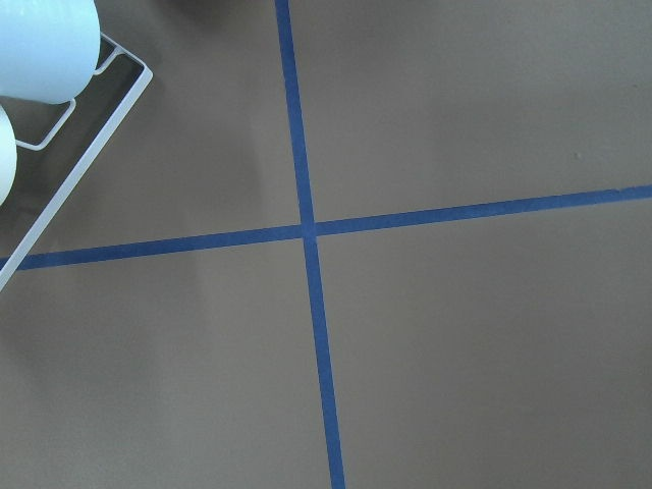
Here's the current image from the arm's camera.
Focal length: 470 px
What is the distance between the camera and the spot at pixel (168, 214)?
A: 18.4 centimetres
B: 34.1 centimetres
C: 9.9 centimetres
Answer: B
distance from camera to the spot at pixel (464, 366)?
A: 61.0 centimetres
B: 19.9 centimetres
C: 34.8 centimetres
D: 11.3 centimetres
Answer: C
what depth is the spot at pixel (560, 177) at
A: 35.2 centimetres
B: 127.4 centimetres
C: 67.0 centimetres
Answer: A
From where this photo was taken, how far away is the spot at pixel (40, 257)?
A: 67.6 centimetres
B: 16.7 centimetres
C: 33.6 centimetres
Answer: C
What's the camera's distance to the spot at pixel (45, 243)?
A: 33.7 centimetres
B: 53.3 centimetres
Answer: A
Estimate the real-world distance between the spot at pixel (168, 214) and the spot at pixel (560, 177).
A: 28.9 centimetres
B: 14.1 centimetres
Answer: A
